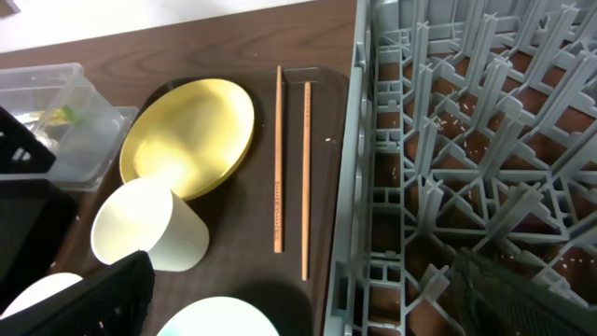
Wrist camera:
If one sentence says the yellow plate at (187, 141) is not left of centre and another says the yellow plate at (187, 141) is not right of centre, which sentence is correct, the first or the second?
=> The second
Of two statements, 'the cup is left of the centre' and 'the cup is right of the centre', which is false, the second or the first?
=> The second
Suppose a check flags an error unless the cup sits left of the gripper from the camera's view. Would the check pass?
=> Yes
